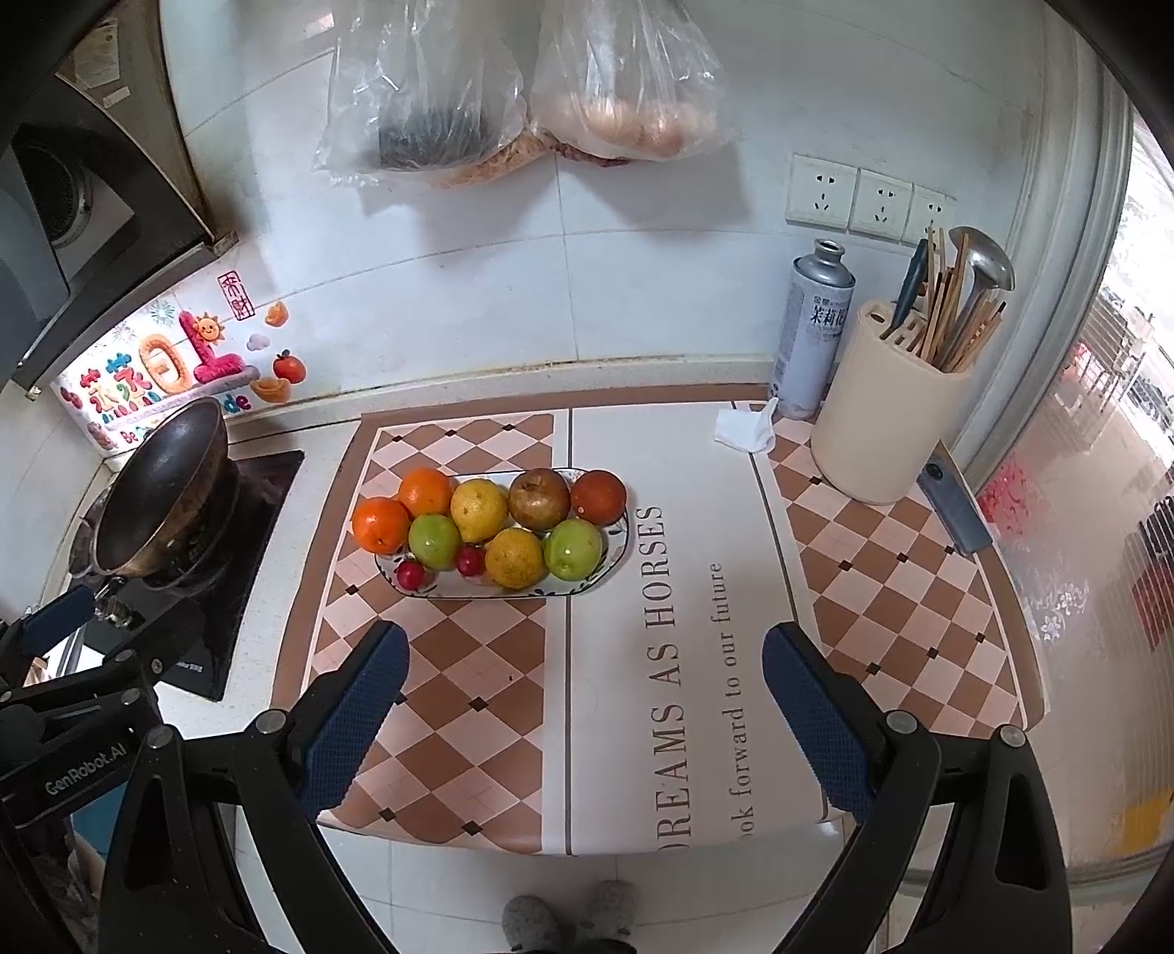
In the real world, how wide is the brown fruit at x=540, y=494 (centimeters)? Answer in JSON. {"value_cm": 6.2}
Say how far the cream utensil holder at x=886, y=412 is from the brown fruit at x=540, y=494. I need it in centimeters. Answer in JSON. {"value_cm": 37.0}
